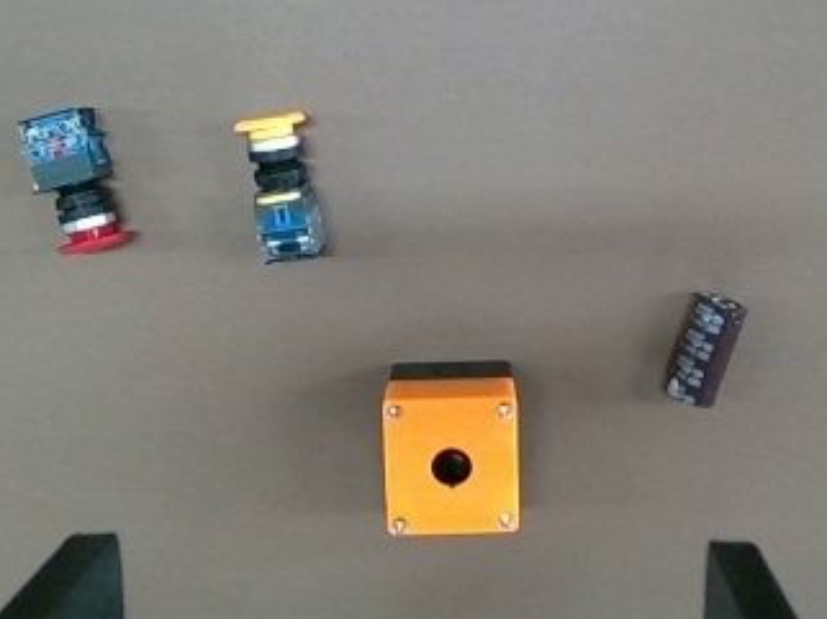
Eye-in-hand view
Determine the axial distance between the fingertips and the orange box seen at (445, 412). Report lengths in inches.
approx. 14.2 in

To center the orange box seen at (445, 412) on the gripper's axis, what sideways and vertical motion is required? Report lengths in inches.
left by 0.4 in; down by 3.7 in

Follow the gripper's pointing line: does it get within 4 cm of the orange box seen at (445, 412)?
nope

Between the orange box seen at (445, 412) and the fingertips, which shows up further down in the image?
the fingertips

